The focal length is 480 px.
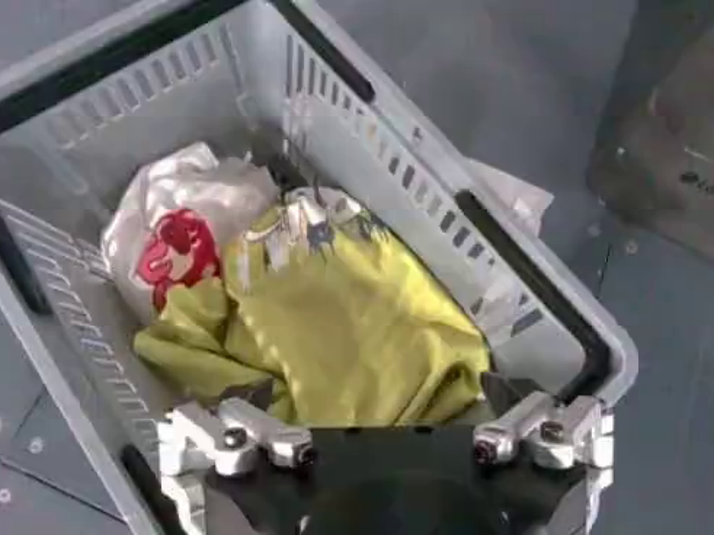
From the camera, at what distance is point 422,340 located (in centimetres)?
43.4

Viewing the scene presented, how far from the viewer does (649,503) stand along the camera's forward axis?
0.506 meters

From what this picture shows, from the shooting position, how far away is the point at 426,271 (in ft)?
1.552

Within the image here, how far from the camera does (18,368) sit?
0.526m

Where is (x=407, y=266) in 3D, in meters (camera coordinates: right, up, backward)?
(0.050, 0.001, -0.469)

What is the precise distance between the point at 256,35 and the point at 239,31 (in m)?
0.019

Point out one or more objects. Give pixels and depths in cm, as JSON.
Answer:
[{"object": "yellow garment", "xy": [346, 327], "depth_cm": 44.1}]

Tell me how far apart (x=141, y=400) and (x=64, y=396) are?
0.071 metres

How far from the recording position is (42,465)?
490 mm

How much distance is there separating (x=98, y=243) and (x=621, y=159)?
618 millimetres

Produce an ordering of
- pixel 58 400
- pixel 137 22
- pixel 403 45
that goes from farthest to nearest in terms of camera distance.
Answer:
pixel 403 45 > pixel 137 22 > pixel 58 400

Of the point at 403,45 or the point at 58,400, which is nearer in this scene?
the point at 58,400

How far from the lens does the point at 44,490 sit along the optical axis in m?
0.482

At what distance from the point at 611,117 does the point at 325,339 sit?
56.9cm

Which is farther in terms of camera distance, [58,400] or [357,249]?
[357,249]

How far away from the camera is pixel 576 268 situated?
61.1cm

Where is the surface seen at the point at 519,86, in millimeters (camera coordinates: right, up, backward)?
(245, 272, -721)

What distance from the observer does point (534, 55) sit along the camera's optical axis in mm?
746
